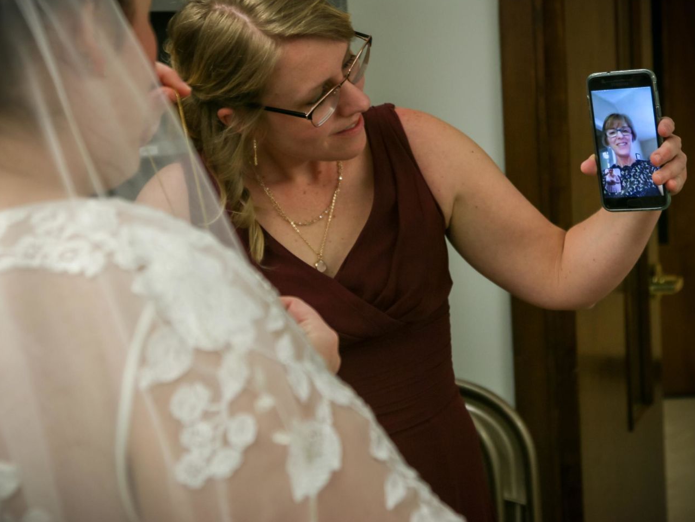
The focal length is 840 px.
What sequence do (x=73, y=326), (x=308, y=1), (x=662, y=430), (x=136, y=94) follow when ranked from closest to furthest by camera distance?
(x=73, y=326), (x=136, y=94), (x=308, y=1), (x=662, y=430)

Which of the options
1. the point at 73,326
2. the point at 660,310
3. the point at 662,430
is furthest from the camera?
the point at 660,310

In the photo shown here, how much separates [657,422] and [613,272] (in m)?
1.33

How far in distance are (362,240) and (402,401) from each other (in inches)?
10.9

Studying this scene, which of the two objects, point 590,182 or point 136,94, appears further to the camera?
point 590,182

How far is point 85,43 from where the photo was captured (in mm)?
667

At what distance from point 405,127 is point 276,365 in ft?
3.08

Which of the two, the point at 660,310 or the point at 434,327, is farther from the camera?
the point at 660,310

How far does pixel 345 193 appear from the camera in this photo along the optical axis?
1487 millimetres

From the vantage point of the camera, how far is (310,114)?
1313mm

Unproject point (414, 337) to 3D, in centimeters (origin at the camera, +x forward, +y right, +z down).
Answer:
(143, 11, 13)

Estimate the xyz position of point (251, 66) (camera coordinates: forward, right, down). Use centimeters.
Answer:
(132, -15, -30)

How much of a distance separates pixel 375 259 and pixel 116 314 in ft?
2.85

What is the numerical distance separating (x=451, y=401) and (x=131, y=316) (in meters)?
0.98

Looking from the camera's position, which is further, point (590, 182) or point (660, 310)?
point (660, 310)

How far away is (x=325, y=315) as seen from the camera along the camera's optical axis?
4.43 ft

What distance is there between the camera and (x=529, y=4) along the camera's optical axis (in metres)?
1.94

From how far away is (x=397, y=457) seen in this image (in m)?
0.70

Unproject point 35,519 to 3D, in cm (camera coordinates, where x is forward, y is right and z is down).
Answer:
(59, -22, 18)

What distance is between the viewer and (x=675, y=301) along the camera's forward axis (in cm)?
433

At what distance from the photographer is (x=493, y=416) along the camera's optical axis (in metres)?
1.68

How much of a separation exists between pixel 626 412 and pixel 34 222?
1978 millimetres

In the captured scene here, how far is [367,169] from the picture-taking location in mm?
1511
